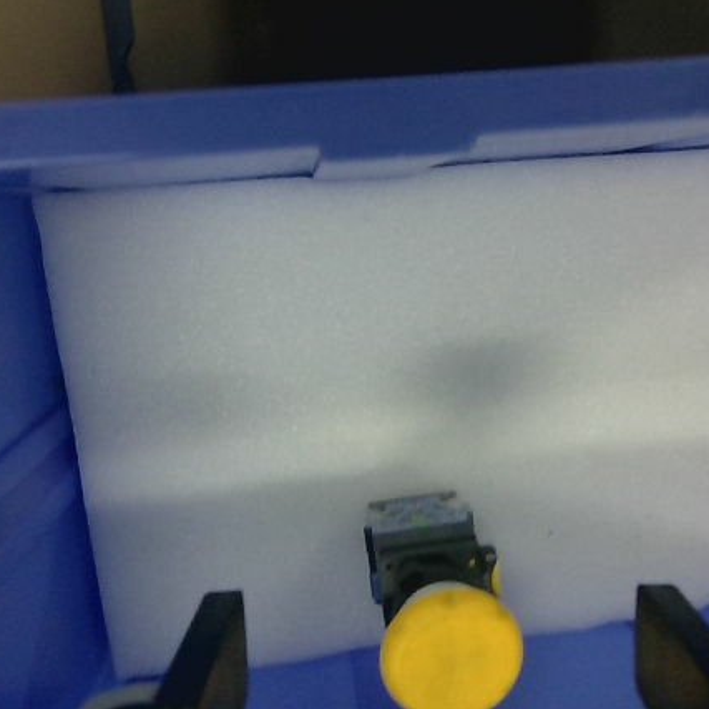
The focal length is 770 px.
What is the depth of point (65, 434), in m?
0.260
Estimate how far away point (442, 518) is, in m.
0.258
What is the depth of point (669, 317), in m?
0.273
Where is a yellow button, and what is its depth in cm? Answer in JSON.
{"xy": [452, 650], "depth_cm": 20.5}
